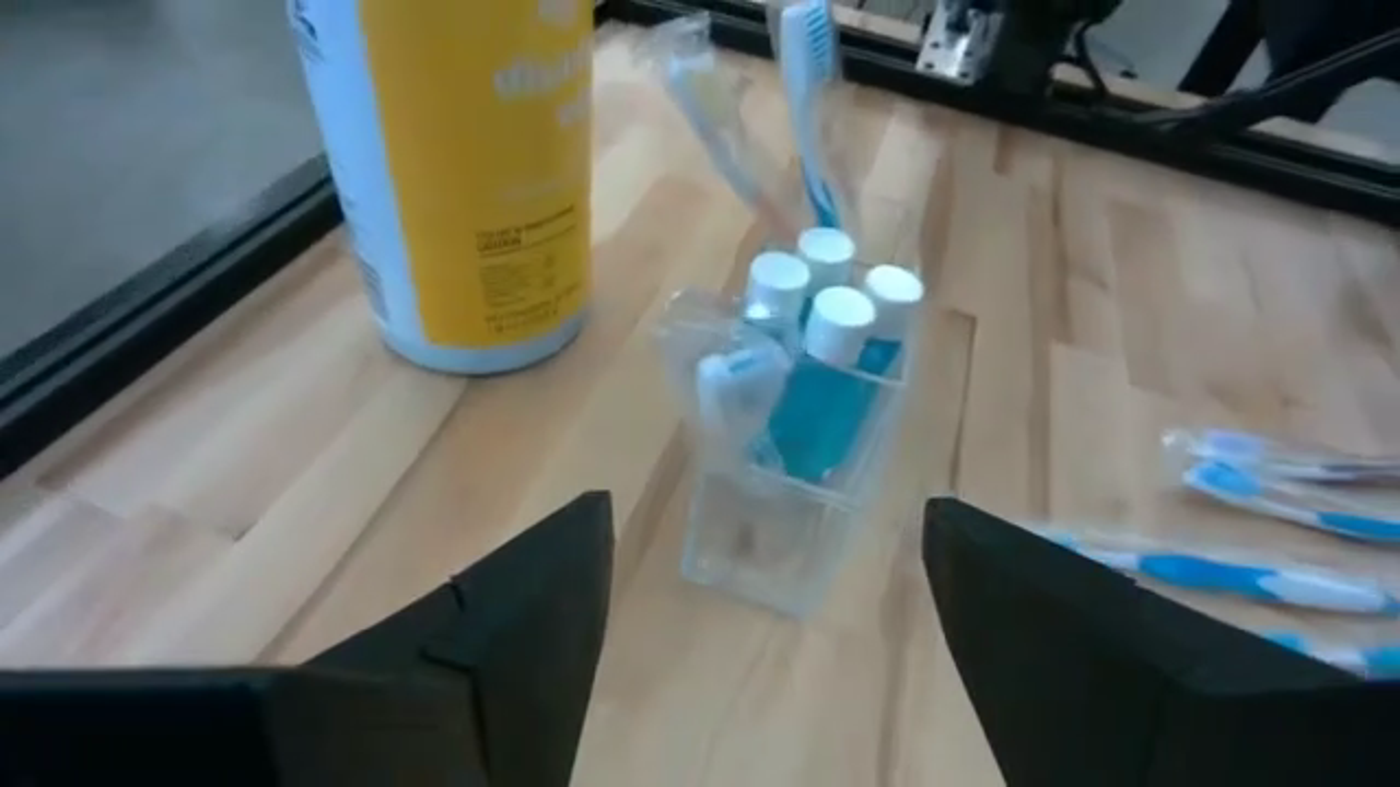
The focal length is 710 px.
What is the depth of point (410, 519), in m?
0.286
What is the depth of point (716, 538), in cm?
29.7
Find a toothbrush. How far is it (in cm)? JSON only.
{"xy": [1276, 499], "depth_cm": 34.5}
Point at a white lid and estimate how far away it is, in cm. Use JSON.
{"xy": [823, 243], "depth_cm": 27.7}
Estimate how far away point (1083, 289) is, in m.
0.455
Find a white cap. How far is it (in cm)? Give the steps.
Location: (843, 309)
Opposite edges: (827, 360), (851, 290)
Apparent size = √((851 - 827)² + (360 - 290)²) = 74 px
Physical size ≈ 2.7 cm
Distance = focal length · physical size / apparent size = 710 · 2.7 / 74 = 25.9 cm
